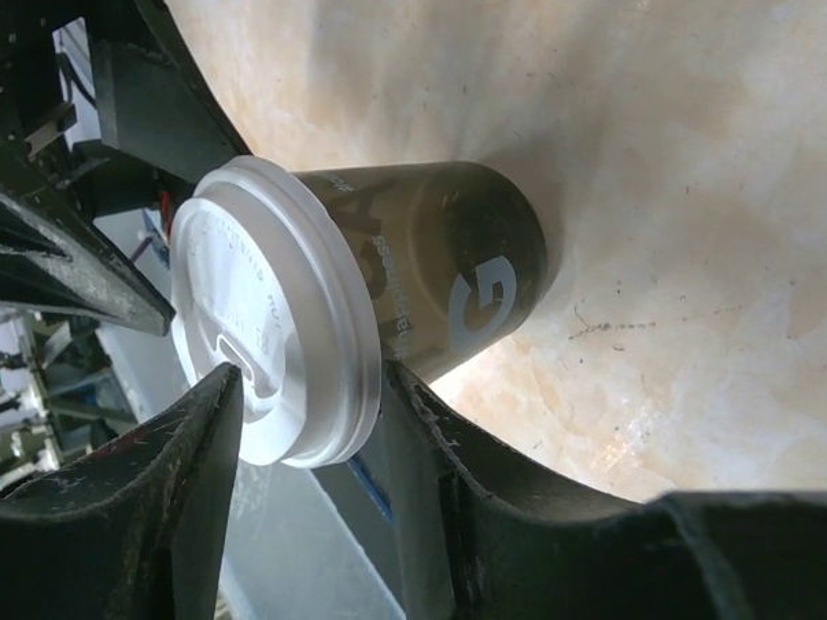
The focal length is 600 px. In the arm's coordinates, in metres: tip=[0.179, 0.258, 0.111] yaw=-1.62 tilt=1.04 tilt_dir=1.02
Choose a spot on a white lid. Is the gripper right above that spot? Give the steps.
White lid: pixel (272, 301)
Spot straight below the gripper: (421, 336)
Error right in the picture ≈ -0.004 m
Error up in the picture ≈ 0.022 m
Picture right, in the arm's axes = (cos(yaw), sin(yaw)) = (cos(-1.62), sin(-1.62)) = (-0.049, -0.999)
Picture up, in the arm's axes = (-sin(yaw), cos(yaw)) = (0.999, -0.049)
Move = error right * picture right + error up * picture up = -0.004 * (-0.049, -0.999) + 0.022 * (0.999, -0.049) = (0.022, 0.003) m
New position = tip + move = (0.179, 0.258) + (0.022, 0.003) = (0.201, 0.261) m
Distance to move = sqrt(0.022^2 + 0.003^2) = 0.022 m
Lined up (within 0.02 m)? 0.022 >= 0.02, so no
